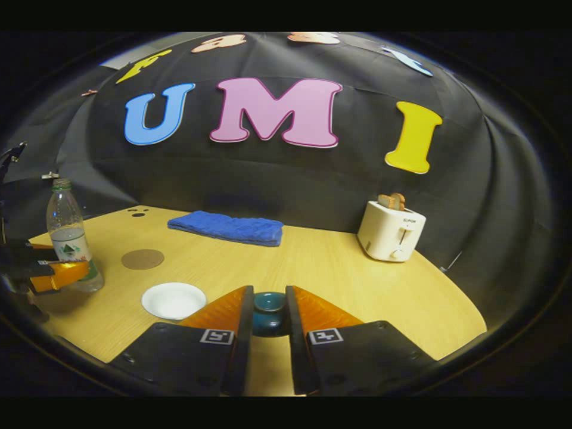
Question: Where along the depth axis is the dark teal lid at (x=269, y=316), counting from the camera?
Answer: 0.11 m or so.

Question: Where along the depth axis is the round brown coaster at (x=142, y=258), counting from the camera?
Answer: 0.31 m or so.

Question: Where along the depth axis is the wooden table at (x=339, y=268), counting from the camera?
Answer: 0.41 m or so.

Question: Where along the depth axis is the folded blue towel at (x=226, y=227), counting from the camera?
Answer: 0.54 m or so.

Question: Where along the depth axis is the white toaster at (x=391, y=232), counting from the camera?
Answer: 0.42 m or so.

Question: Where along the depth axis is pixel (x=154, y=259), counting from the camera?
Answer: 0.32 m or so.

